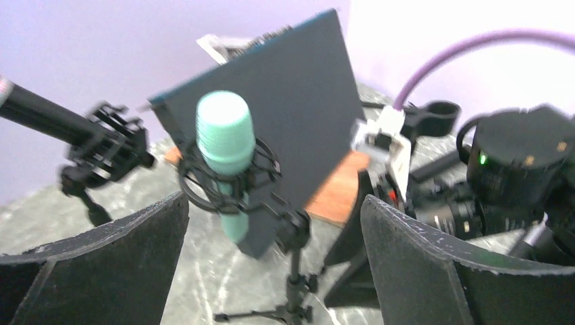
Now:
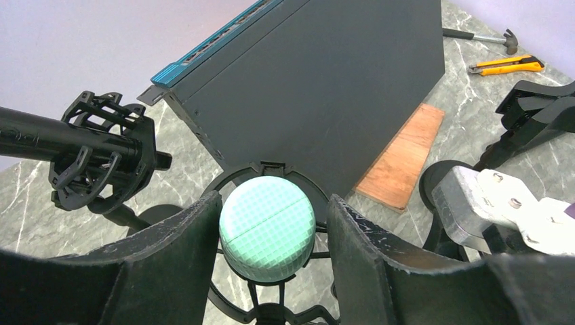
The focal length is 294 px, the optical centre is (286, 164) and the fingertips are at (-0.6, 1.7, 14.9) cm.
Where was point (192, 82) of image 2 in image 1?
[181, 99]
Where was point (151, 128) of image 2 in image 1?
[144, 137]
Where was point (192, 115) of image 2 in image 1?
[179, 121]
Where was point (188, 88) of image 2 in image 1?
[178, 103]
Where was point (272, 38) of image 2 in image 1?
[236, 79]
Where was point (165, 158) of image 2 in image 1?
[151, 157]
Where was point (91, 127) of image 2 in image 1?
[103, 127]
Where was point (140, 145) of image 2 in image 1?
[135, 145]
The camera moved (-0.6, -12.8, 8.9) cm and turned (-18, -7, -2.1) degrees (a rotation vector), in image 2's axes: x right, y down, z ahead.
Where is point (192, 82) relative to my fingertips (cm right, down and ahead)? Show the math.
Match in image 1: (181, 99)
Lens distortion: small
Corrected for the turn = (181, 99) rotated by (18, 7, 2.1) degrees = (214, -8)
Shift in y = -8 − 82 = -90 px
Pixels from centre = -8 − 164 = -172 px
Depth = (focal length × move down − pixels from centre × move ahead) ÷ shift = (294 × (-12.8) − (-172) × 8.9) ÷ (-90) = (-3763.2 − (-1530.8)) ÷ (-90) = -2232.4 ÷ (-90) = 24.8 cm
Right of the camera = (x − centre x) × depth ÷ focal length = (192 − 286) × 24.8 ÷ 294 = -7.9 cm
Down from the camera = (y − centre y) × depth ÷ focal length = (82 − 164) × 24.8 ÷ 294 = -6.9 cm
From the fingertips = (right, down, depth) − fingertips = (-7.9, -6.9, 24.8) − (-0.6, 1.7, 14.9) = (-7.3, -8.6, 9.9) cm
If I closed now, would that point be between the fingertips? no
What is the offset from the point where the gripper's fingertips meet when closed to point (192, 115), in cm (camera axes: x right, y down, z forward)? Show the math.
Match in image 1: (179, 121)
Lens distortion: small
Corrected for the turn = (179, 121) rotated by (18, 7, 2.1) degrees = (213, 19)
Shift in y = 19 − 115 = -96 px
Pixels from centre = 19 − 164 = -145 px
Depth = (focal length × move down − pixels from centre × move ahead) ÷ shift = (294 × (-12.8) − (-145) × 8.9) ÷ (-96) = (-3763.2 − (-1290.5)) ÷ (-96) = -2472.7 ÷ (-96) = 25.8 cm
Right of the camera = (x − centre x) × depth ÷ focal length = (192 − 286) × 25.8 ÷ 294 = -8.2 cm
Down from the camera = (y − centre y) × depth ÷ focal length = (115 − 164) × 25.8 ÷ 294 = -4.3 cm
From the fingertips = (right, down, depth) − fingertips = (-8.2, -4.3, 25.8) − (-0.6, 1.7, 14.9) = (-7.6, -6.0, 10.9) cm
If I closed now, would that point be between the fingertips? no
